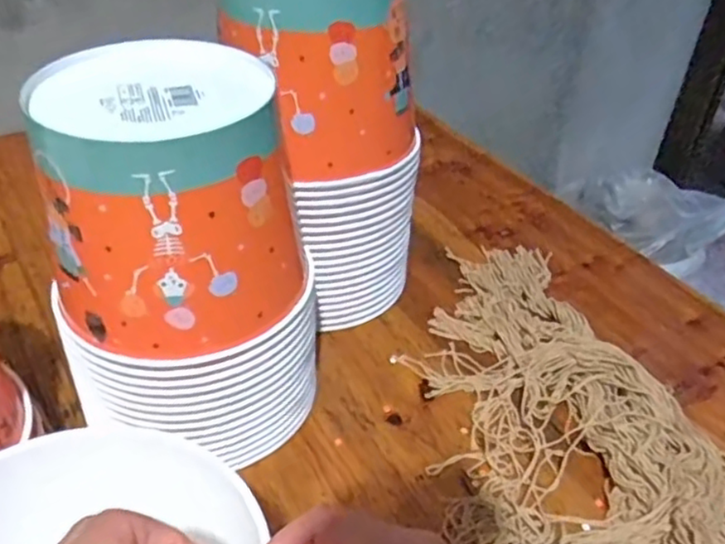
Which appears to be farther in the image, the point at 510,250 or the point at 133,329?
the point at 510,250

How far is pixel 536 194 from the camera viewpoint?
0.750 m

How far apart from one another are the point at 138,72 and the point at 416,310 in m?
0.306

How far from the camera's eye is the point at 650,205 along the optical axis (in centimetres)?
124.6

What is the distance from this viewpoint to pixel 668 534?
1.334 ft

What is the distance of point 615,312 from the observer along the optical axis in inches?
23.64

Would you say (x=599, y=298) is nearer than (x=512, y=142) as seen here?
Yes

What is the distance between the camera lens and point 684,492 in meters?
0.426

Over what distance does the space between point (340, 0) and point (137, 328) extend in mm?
236

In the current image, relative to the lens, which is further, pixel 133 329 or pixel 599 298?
pixel 599 298

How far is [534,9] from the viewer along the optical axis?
1159 millimetres

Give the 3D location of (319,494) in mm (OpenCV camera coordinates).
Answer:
(-29, 150, 447)

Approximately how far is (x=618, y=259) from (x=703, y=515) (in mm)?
298

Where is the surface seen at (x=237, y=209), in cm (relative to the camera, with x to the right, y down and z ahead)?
(-6.6, -3.3, 35.1)

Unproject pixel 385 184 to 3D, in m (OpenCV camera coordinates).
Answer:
(0.018, -0.067, 0.503)

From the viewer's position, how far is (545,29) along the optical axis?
1.172m

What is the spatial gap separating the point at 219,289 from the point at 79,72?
151 millimetres

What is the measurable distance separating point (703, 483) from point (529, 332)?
17.0 centimetres

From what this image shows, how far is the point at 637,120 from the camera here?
4.264ft

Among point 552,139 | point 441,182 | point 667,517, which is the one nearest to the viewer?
point 667,517

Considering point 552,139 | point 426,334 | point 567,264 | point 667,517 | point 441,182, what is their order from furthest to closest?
point 552,139
point 441,182
point 567,264
point 426,334
point 667,517

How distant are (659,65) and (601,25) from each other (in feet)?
0.676

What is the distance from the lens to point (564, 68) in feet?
3.969
